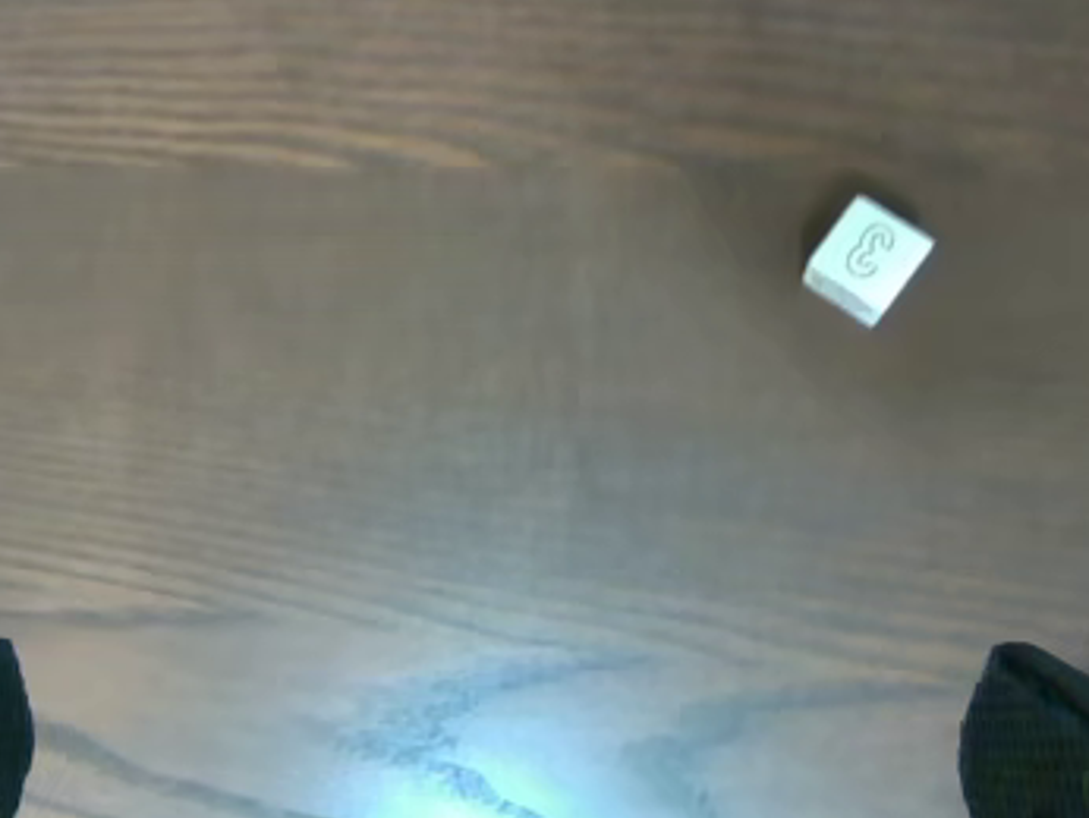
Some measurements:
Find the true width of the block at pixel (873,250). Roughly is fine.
3 centimeters
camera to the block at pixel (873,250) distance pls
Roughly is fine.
35 centimeters
